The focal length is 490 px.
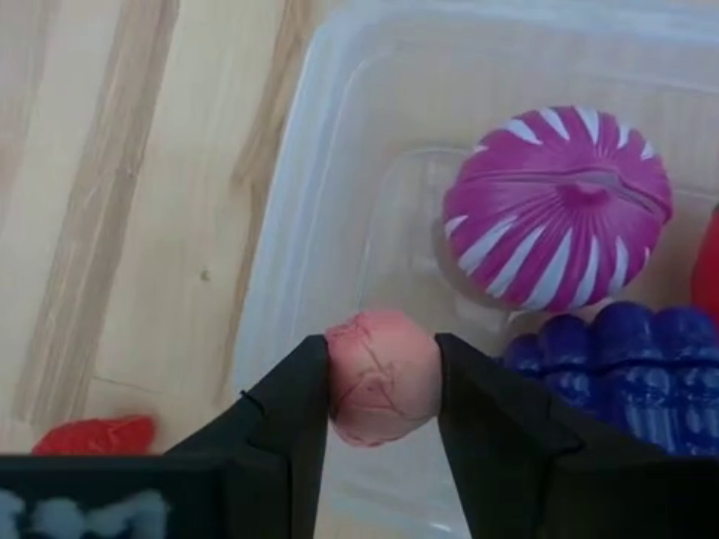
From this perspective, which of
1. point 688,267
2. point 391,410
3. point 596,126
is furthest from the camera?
point 688,267

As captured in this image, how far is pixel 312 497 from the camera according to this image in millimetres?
76

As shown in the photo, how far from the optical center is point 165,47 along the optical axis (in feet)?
0.560

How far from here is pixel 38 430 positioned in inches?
6.28

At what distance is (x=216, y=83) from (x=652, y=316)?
154 mm

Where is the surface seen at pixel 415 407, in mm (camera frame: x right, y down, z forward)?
(11, 27, 95)

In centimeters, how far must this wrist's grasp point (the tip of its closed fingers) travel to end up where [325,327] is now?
5.2

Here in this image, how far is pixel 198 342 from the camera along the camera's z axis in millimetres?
160

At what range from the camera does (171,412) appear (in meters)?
0.158

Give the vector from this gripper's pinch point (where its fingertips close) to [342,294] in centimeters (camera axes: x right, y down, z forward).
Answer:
(-1.0, -1.0, 5.1)

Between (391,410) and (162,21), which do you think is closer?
(391,410)

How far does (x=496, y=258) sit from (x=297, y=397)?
0.070m

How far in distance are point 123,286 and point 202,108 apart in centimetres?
6.9

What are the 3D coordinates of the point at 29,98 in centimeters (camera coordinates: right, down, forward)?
(-12.4, -6.4, 17.1)

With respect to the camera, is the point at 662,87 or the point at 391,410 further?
the point at 662,87

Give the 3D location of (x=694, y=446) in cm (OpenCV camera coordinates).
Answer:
(7.1, 3.8, 10.5)

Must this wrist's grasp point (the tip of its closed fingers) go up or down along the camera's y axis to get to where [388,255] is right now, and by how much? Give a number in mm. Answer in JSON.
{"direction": "up", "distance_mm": 23}

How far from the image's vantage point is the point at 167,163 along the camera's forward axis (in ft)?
0.546

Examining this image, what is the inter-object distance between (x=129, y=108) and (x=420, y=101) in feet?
0.342

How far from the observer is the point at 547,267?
117 millimetres

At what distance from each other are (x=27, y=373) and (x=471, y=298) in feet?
0.511

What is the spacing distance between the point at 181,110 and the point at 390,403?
0.131m

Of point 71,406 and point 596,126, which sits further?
point 71,406

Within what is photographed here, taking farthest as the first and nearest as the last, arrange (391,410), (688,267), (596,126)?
1. (688,267)
2. (596,126)
3. (391,410)

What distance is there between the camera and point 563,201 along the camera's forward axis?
0.115 meters

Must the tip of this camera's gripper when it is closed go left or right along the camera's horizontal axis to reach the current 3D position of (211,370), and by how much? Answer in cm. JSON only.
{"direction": "left", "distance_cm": 5.4}

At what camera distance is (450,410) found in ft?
0.298
